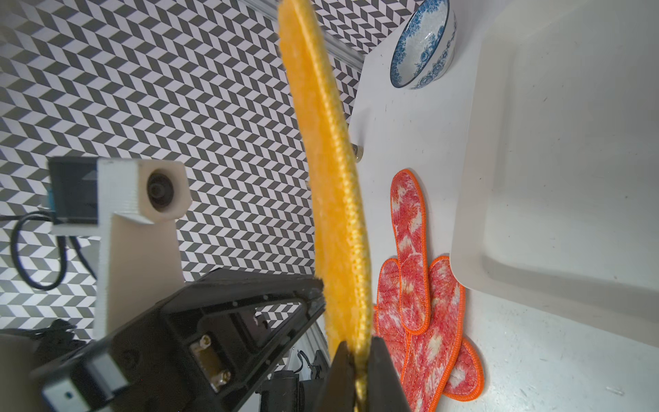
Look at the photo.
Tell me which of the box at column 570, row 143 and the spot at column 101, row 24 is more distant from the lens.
The spot at column 101, row 24
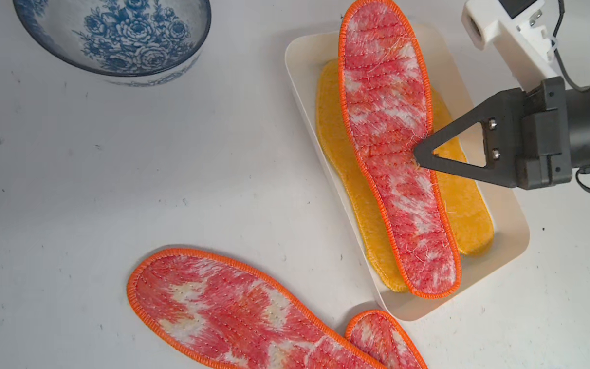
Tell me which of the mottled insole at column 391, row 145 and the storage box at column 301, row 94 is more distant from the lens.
The storage box
